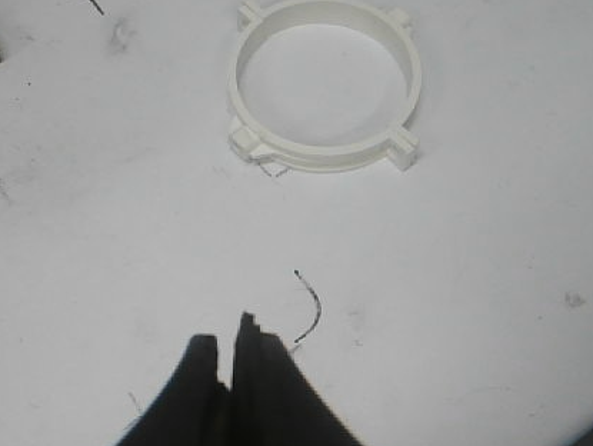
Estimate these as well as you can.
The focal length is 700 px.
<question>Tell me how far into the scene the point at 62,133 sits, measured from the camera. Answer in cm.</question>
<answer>It's about 43.1 cm away.</answer>
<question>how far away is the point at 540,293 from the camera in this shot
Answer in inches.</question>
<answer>I'd estimate 15.4 in.</answer>
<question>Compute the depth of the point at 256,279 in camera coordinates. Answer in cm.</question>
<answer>Close to 39.2 cm.</answer>
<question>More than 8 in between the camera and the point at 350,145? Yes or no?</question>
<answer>Yes.</answer>
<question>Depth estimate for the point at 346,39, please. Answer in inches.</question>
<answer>It's roughly 18.4 in from the lens.</answer>
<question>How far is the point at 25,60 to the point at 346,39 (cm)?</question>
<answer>approx 21.3 cm</answer>
